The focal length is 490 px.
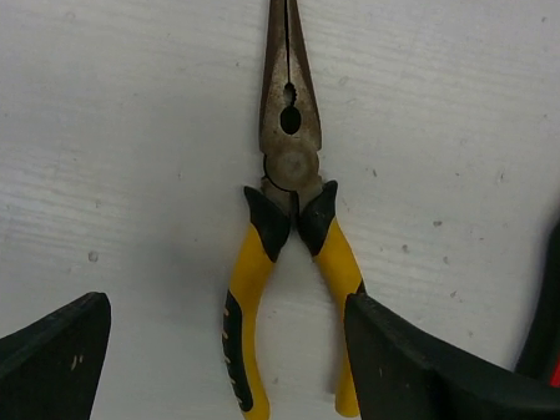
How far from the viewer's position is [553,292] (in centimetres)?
19.7

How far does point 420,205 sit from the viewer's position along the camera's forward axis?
0.631ft

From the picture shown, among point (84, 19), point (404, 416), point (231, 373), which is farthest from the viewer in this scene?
point (231, 373)

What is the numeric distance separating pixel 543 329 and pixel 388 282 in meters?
0.066

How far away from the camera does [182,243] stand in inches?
7.21

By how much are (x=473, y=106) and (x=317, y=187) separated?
0.218 ft

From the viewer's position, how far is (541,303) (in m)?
0.203

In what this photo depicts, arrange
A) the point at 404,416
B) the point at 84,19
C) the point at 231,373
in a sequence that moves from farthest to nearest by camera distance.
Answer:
the point at 231,373 > the point at 84,19 > the point at 404,416

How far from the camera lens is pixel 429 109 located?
0.609 ft

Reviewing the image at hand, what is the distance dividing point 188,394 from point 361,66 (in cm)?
14.5

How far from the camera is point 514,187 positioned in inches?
7.71

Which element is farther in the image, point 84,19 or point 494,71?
point 494,71

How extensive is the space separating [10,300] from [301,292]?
0.114 m

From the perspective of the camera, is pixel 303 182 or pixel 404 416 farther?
pixel 303 182

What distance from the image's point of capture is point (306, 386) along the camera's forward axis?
7.93 inches

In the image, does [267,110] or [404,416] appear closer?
[404,416]

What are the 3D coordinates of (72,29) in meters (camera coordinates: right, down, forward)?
(-0.070, -0.061, 0.165)

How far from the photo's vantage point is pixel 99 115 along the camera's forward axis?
6.72 inches

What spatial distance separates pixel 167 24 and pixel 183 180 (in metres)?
0.053

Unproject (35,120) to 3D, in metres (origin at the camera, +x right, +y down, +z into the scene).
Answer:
(-0.086, -0.032, 0.168)

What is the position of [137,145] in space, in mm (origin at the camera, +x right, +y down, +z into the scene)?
(-51, -23, 174)

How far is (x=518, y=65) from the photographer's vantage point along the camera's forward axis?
7.36 inches

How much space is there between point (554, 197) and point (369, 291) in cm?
8.1
